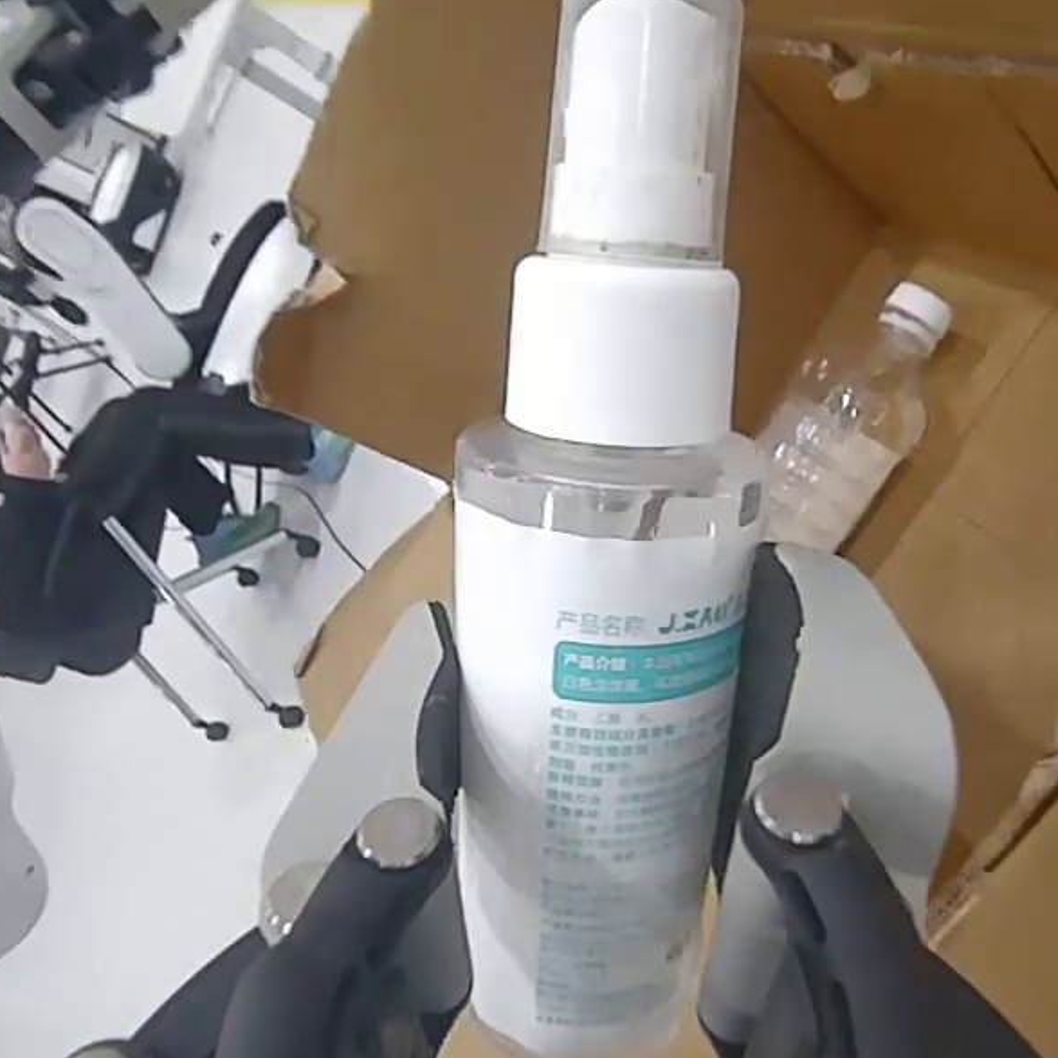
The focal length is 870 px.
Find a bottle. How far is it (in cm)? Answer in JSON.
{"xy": [611, 500], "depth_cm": 9.8}
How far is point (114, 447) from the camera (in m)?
1.91
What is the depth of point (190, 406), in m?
2.01
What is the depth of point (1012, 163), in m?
0.31
